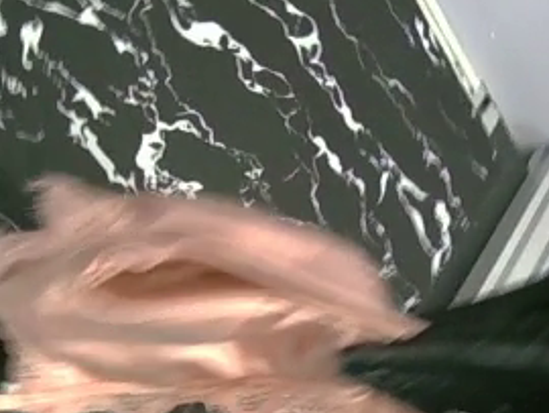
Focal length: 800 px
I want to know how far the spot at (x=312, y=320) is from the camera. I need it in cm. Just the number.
26.7

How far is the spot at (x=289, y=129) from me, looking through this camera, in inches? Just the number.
19.6

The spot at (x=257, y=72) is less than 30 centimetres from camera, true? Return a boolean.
False

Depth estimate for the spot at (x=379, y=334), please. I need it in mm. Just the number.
265

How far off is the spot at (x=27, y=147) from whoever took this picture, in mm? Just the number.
391

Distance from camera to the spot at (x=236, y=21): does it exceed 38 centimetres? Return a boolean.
True

